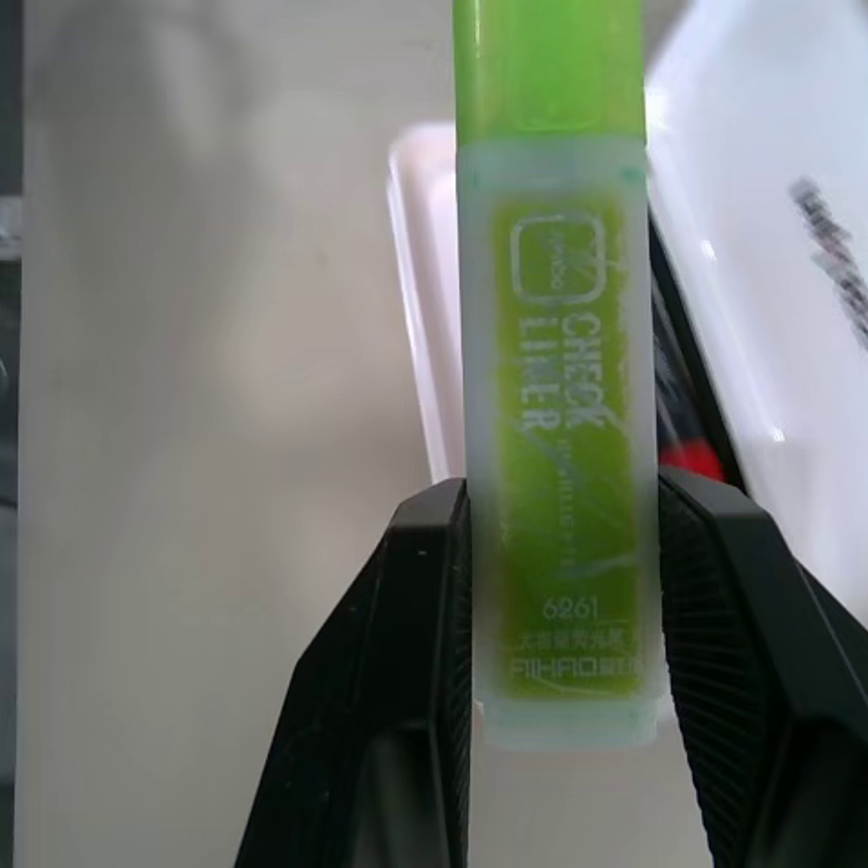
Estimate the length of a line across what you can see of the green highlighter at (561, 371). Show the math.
Actual size ≈ 2.4 cm
Opposite edges: (465, 375), (653, 369)
Apparent size = √((653 - 465)² + (375 - 369)²) = 188 px
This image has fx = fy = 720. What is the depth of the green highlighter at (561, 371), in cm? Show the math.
Depth = focal length × actual size / apparent size = 720 × 2.4 / 188 = 9.2 cm
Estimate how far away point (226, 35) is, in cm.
25.8
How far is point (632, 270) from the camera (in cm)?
8.7
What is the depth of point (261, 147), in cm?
23.9
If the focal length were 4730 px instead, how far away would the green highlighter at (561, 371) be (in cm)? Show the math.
Depth = focal length × actual size / apparent size = 4730 × 2.4 / 188 = 60.4 cm
